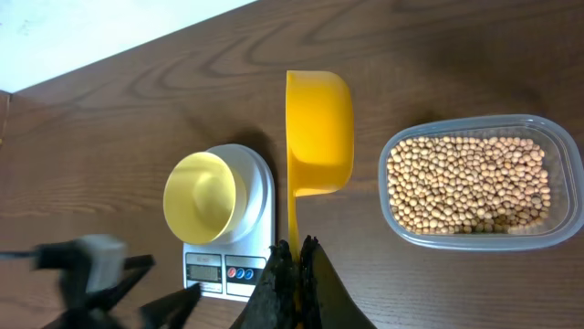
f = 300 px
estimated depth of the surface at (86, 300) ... 27.1 centimetres
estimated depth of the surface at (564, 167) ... 24.6 centimetres
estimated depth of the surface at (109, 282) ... 27.0 centimetres
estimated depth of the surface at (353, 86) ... 41.0 centimetres
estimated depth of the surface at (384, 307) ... 34.4 centimetres
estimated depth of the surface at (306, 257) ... 8.4 centimetres
